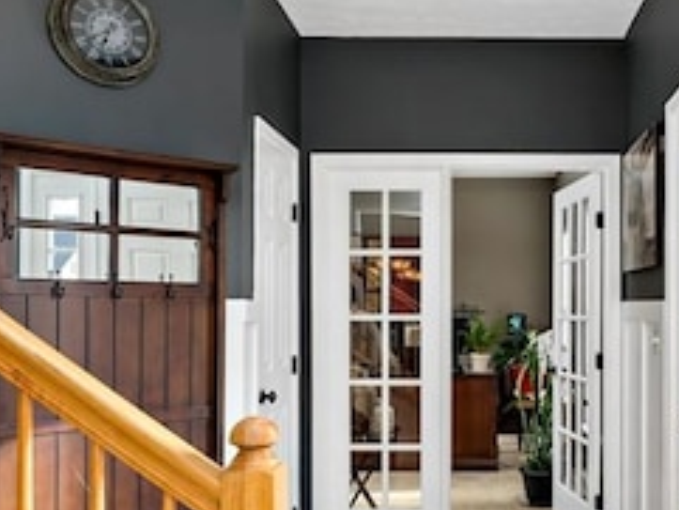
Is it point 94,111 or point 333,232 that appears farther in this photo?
point 333,232

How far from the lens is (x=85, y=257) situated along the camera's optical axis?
10.3 ft

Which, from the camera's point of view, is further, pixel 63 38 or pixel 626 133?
pixel 626 133

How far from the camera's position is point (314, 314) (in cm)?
459

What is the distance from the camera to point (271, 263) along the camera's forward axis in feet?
13.5

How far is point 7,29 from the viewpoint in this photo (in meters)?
3.16

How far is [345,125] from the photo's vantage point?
464 cm

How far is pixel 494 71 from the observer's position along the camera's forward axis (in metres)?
4.56

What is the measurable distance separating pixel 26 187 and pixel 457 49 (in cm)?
232

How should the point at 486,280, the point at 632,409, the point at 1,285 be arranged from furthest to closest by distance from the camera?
1. the point at 486,280
2. the point at 632,409
3. the point at 1,285

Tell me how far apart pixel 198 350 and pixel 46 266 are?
565 mm

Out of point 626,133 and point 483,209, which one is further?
point 483,209

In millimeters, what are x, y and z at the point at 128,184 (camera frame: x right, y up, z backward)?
(-681, 225, -3228)

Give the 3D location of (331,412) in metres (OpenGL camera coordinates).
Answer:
(-0.03, -0.79, -4.56)

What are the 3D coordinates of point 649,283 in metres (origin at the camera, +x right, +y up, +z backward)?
(1.30, -0.12, -3.67)

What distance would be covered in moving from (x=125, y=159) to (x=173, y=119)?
392mm

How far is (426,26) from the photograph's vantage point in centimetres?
446

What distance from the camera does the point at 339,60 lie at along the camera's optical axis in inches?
184

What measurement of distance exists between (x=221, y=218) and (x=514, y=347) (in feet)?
15.4

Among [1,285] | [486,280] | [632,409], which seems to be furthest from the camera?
[486,280]

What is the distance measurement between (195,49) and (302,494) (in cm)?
216

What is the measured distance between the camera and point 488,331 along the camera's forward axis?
25.0ft

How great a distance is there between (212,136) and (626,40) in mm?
2135
